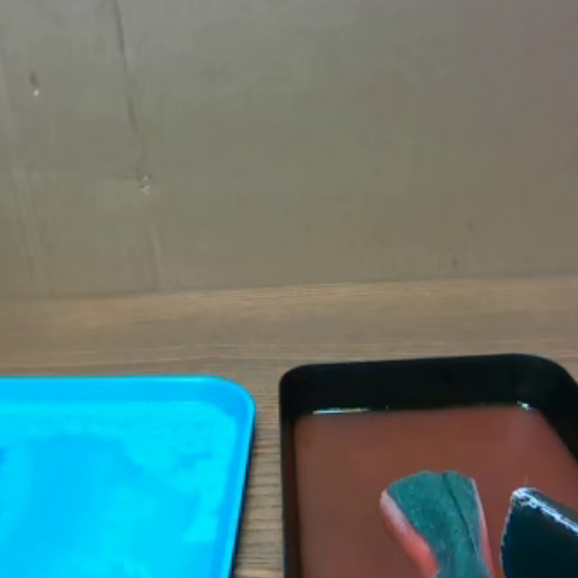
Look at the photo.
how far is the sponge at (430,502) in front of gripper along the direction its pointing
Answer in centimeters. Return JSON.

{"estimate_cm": 15.4}

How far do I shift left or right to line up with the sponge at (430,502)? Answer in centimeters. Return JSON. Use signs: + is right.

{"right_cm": 10.3}

